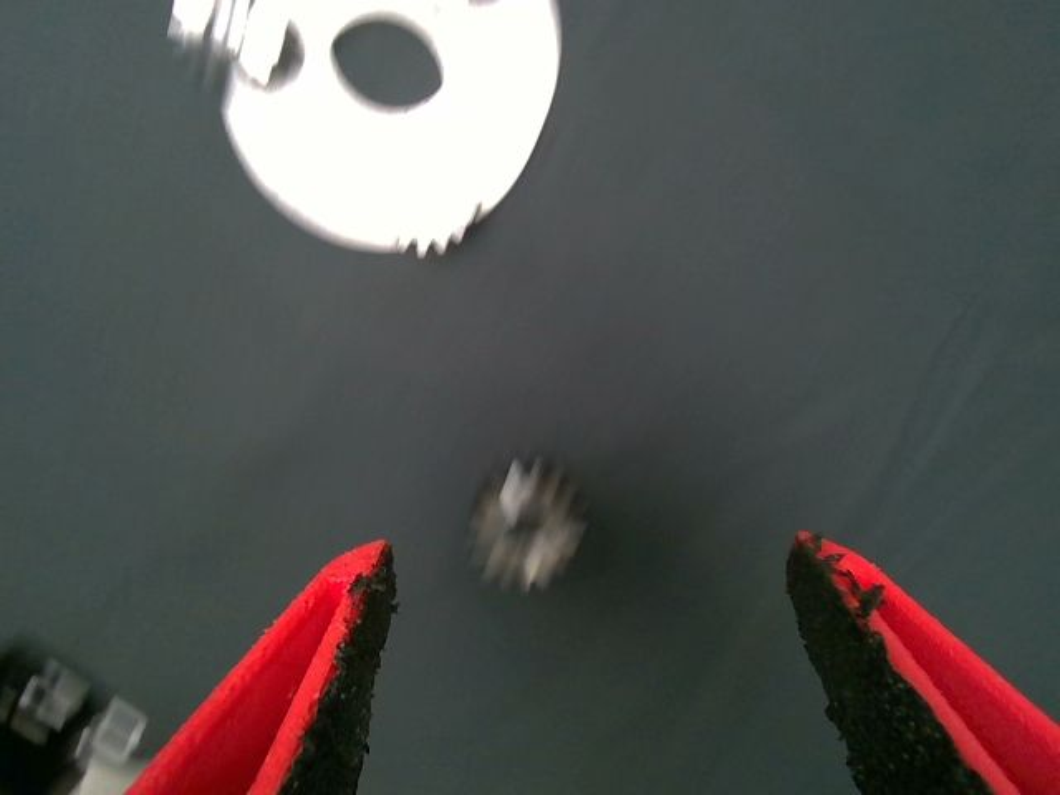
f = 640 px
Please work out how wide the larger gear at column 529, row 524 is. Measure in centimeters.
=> Close to 5.1cm.
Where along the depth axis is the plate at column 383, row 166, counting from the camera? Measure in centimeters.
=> The camera is 26.9cm from the plate at column 383, row 166.
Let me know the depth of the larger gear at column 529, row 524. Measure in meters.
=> Looks like 0.294m.
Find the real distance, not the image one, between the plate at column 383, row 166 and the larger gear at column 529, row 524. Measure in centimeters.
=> About 17.0cm apart.
